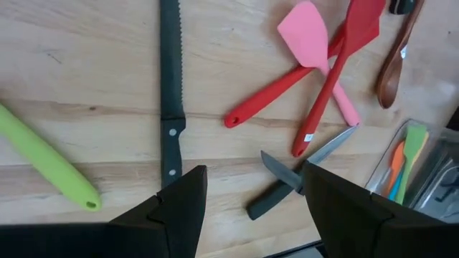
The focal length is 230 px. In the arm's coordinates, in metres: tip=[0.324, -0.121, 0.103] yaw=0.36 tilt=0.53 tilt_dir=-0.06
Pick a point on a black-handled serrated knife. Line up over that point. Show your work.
Black-handled serrated knife: pixel (170, 107)
Where the gripper would land: (183, 95)
Error right in the image ≈ -0.012 m
Error up in the image ≈ -0.007 m
Image right, in the arm's axes = (cos(yaw), sin(yaw)) = (cos(0.36), sin(0.36)) = (0.936, 0.352)
Image up, in the arm's axes = (-sin(yaw), cos(yaw)) = (-0.352, 0.936)
Move = error right * image right + error up * image up = -0.012 * (0.936, 0.352) + (-0.007) * (-0.352, 0.936) = (-0.009, -0.011) m
New position = tip + move = (0.324, -0.121) + (-0.009, -0.011) = (0.315, -0.132) m
Length of the move = sqrt((-0.009)^2 + (-0.011)^2) = 0.014 m
Lined up already (within 0.02 m)? 0.014 < 0.02, so yes
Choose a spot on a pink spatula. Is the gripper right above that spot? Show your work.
Pink spatula: pixel (315, 49)
Where the gripper would land: (183, 95)
Error right in the image ≈ 0.127 m
Error up in the image ≈ 0.025 m
Image right, in the arm's axes = (cos(yaw), sin(yaw)) = (cos(0.36), sin(0.36)) = (0.936, 0.352)
Image up, in the arm's axes = (-sin(yaw), cos(yaw)) = (-0.352, 0.936)
Move = error right * image right + error up * image up = 0.127 * (0.936, 0.352) + 0.025 * (-0.352, 0.936) = (0.110, 0.068) m
New position = tip + move = (0.324, -0.121) + (0.110, 0.068) = (0.434, -0.053) m
Length of the move = sqrt(0.110^2 + 0.068^2) = 0.129 m
Lined up (within 0.02 m)? 0.129 >= 0.02, so no
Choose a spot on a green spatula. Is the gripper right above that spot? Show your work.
Green spatula: pixel (43, 161)
Where the gripper would land: (183, 95)
Error right in the image ≈ -0.106 m
Error up in the image ≈ -0.029 m
Image right, in the arm's axes = (cos(yaw), sin(yaw)) = (cos(0.36), sin(0.36)) = (0.936, 0.352)
Image up, in the arm's axes = (-sin(yaw), cos(yaw)) = (-0.352, 0.936)
Move = error right * image right + error up * image up = -0.106 * (0.936, 0.352) + (-0.029) * (-0.352, 0.936) = (-0.089, -0.064) m
New position = tip + move = (0.324, -0.121) + (-0.089, -0.064) = (0.235, -0.185) m
Length of the move = sqrt((-0.089)^2 + (-0.064)^2) = 0.110 m
Lined up (within 0.02 m)? 0.110 >= 0.02, so no
